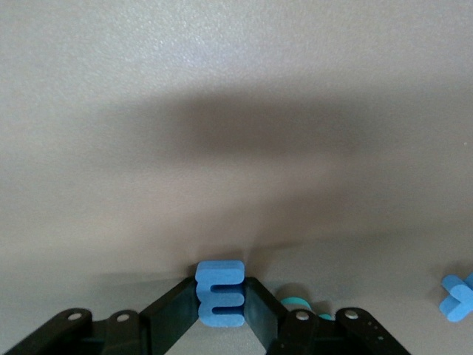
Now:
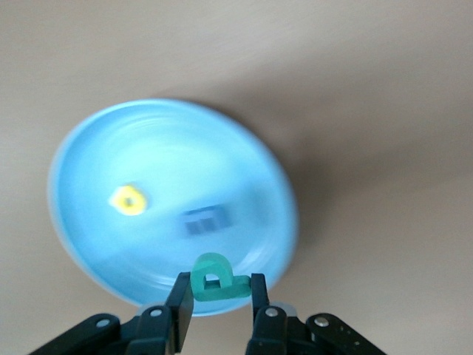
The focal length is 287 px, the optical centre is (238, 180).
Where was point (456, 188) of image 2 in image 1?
[67, 248]
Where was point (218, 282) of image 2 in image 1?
moved
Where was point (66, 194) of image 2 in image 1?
out of view
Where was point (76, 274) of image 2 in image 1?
out of view
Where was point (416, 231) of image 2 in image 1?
[23, 304]
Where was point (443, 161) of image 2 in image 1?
[37, 202]
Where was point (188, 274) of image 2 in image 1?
on the gripper
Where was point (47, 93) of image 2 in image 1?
out of view
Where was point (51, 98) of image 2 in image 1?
out of view
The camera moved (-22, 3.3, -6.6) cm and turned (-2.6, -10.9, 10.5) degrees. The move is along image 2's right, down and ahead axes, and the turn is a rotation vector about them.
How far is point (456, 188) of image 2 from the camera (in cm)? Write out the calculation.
Match in image 1: (67, 248)
Lens distortion: small
Corrected for the turn = (67, 248) rotated by (2.6, 10.9, -10.5) degrees = (148, 252)
Shift in x = 148 - 456 = -308 px
Pixels from centre = 148 - 238 = -90 px
Depth = (focal length * move right - pixels from centre * move ahead) / shift = (287 * (-22) - (-90) * (-6.6)) / (-308) = (-6314 - 594) / (-308) = -6908 / (-308) = 22.4 cm
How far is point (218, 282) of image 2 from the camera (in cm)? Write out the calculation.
Match in image 1: it moved, so can't triangulate
Depth by eye ≈ 15.7 cm
